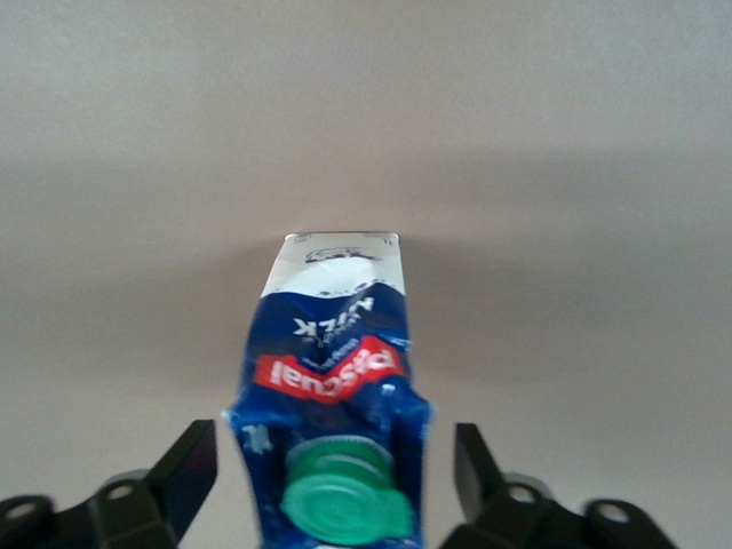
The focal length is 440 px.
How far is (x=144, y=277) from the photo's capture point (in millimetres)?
299

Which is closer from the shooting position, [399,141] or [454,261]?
[399,141]

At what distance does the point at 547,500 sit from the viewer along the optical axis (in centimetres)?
10.7

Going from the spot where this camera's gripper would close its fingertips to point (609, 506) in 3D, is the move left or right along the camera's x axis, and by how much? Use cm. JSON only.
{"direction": "right", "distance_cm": 6.5}

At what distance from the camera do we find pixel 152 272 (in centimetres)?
29.8

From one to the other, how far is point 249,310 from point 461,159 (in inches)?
6.88

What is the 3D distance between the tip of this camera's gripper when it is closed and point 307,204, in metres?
0.163

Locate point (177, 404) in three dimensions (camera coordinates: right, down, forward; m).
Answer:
(-0.146, 0.098, 0.337)

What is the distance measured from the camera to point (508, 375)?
1.102 ft

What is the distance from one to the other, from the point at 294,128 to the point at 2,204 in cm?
19.3

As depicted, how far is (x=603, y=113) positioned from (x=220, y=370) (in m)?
0.310

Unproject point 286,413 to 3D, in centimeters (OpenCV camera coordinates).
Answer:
(-2.4, 3.9, 12.7)

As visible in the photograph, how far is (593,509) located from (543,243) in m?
0.222

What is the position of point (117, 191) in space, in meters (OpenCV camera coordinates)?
(-0.159, -0.054, 0.278)

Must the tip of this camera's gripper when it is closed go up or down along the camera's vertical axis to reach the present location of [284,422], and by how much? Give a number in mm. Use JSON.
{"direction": "up", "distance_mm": 18}

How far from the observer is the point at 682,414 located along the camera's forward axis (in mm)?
354

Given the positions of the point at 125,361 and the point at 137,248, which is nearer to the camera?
the point at 137,248

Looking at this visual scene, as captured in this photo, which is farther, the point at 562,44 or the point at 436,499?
the point at 436,499

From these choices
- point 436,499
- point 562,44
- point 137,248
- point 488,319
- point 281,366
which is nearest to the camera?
point 281,366

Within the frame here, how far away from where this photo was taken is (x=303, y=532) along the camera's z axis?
128mm

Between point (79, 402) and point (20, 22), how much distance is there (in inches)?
10.03

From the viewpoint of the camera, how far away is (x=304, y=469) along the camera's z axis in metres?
0.119

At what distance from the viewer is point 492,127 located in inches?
10.64

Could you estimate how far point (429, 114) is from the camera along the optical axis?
267 millimetres

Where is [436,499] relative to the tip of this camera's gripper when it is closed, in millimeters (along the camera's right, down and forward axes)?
(69, 133, 216)

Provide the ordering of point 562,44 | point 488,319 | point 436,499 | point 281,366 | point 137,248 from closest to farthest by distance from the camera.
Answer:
point 281,366 < point 562,44 < point 137,248 < point 488,319 < point 436,499

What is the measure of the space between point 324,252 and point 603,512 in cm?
17.4
